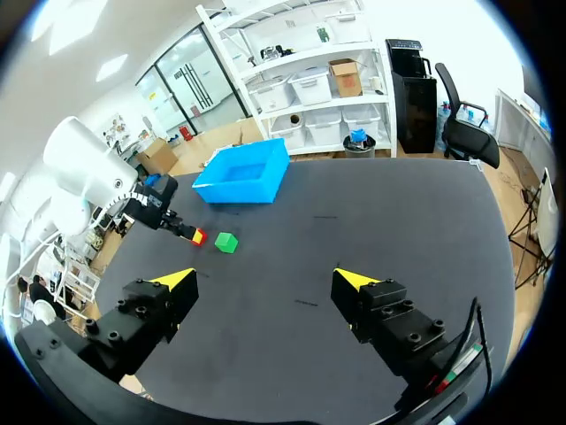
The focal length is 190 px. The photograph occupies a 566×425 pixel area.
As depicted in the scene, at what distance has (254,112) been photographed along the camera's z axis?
145.6cm

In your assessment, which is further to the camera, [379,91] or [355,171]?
[379,91]

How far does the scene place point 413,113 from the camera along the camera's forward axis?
1.03 m

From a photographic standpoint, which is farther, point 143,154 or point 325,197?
point 143,154

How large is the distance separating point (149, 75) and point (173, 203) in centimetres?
450.5

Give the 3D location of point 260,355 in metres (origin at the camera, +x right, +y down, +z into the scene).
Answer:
(-0.018, 0.217, 0.210)

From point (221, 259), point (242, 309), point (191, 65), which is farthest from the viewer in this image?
point (191, 65)

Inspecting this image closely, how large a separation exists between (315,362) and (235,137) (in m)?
2.91

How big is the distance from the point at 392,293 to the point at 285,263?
0.25 meters

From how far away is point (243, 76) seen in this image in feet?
3.99

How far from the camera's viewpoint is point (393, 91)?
90.2 cm

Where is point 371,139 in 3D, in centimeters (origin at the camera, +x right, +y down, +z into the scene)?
(74.0, -50.4, 119.3)

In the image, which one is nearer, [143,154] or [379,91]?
[379,91]

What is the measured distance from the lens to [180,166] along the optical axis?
2919 mm

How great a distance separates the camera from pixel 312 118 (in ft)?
4.79

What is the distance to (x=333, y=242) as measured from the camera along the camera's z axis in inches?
11.71

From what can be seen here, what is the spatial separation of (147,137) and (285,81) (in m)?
3.63

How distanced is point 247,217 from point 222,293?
17.8cm

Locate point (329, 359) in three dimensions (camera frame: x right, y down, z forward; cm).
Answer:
(7.4, 20.0, 17.5)

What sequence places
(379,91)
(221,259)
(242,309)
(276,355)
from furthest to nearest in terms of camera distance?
(379,91) > (221,259) > (242,309) > (276,355)

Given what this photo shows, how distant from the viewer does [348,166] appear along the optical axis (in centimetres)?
40.6

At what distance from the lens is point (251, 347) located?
22.3 centimetres

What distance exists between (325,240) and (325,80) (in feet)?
3.94
